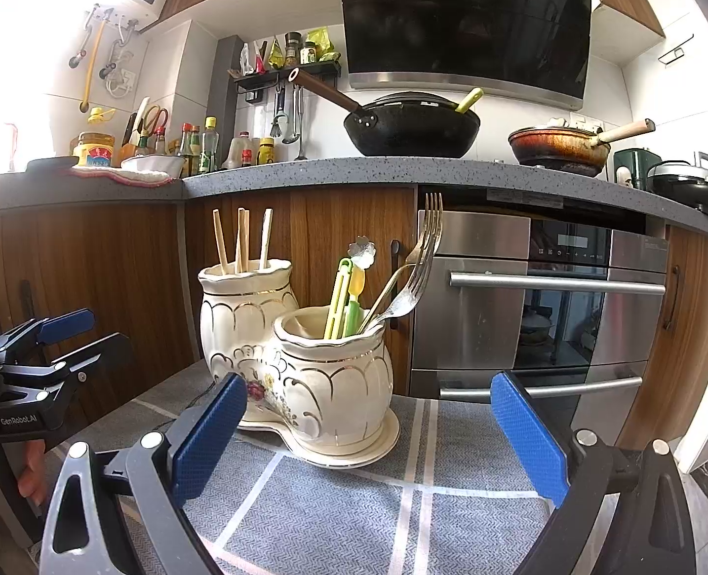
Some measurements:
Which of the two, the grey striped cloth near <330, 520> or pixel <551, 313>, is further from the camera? That's pixel <551, 313>.
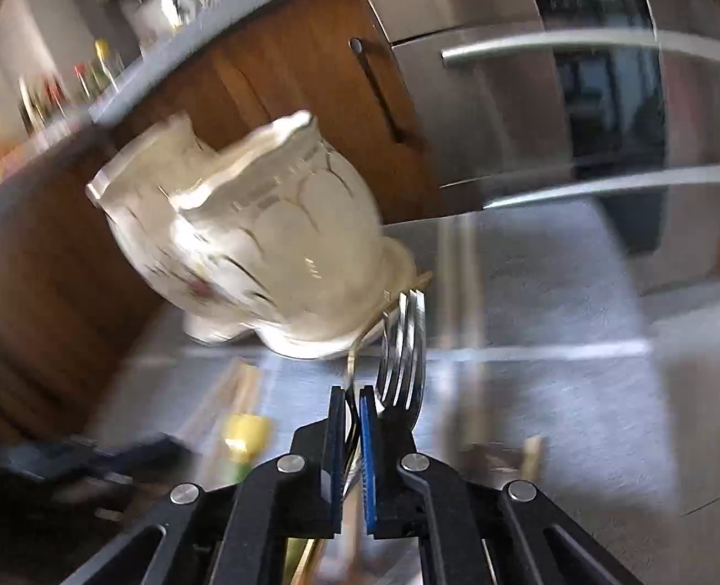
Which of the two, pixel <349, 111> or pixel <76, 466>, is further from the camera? That's pixel <349, 111>.
